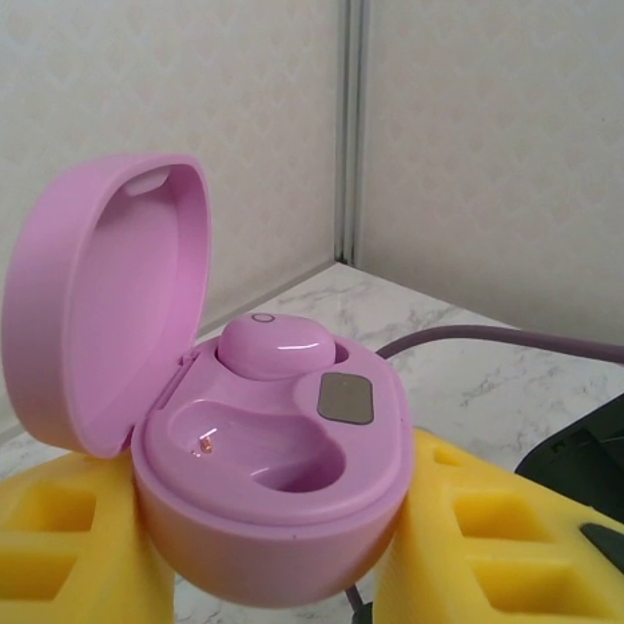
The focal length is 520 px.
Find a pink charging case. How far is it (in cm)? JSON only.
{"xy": [266, 430], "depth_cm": 7.7}
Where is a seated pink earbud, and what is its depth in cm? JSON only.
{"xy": [263, 346], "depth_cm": 8.9}
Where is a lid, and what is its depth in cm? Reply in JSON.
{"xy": [108, 263], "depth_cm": 8.0}
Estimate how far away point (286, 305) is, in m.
0.81
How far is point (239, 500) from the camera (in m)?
0.06
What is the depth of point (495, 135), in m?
0.72
